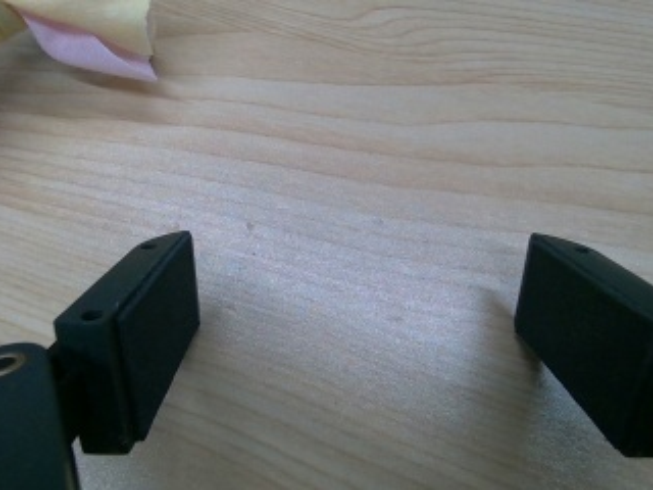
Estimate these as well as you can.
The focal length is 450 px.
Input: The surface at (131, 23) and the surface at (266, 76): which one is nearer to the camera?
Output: The surface at (131, 23) and the surface at (266, 76) differ in depth, and the closer of them is the surface at (131, 23).
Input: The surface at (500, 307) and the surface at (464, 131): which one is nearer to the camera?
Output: The surface at (500, 307) and the surface at (464, 131) differ in depth, and the closer of them is the surface at (500, 307).
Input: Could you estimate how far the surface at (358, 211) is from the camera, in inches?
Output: The photo places the surface at (358, 211) at a depth of 4.6 inches.
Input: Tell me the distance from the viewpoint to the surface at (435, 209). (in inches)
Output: Measured from the camera, the surface at (435, 209) is 4.6 inches away.
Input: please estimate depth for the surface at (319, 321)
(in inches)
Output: The surface at (319, 321) has a depth from the camera of 4.0 inches.
